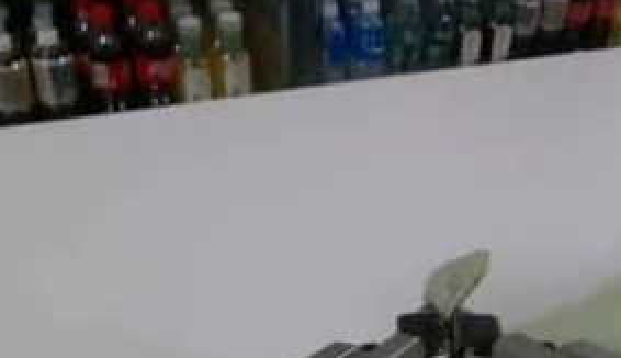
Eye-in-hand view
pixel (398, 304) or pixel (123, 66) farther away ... Pixel (123, 66).
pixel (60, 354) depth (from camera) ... 34.3 cm.
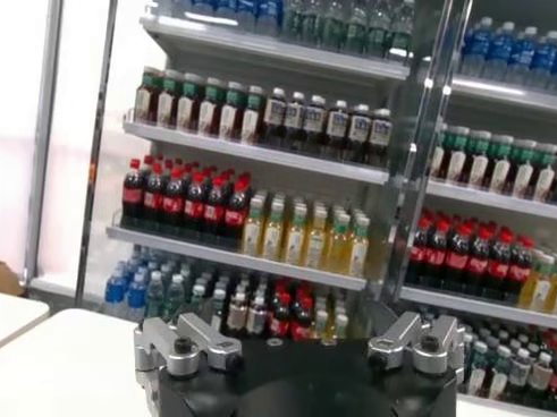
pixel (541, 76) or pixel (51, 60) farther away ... Pixel (51, 60).
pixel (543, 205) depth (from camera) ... 119.4 cm.
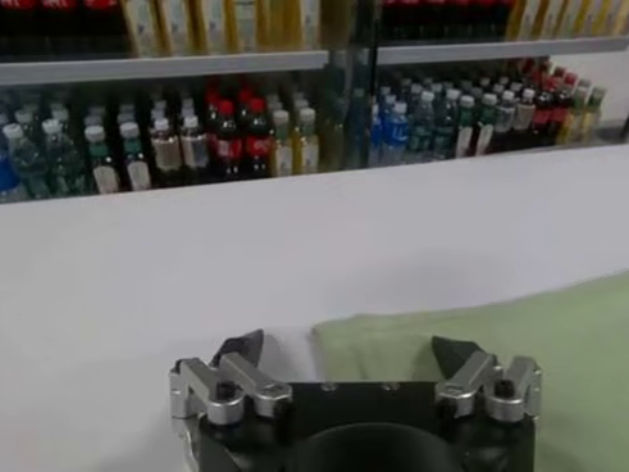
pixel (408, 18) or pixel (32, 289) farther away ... Pixel (408, 18).
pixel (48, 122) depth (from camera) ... 92.9 cm.
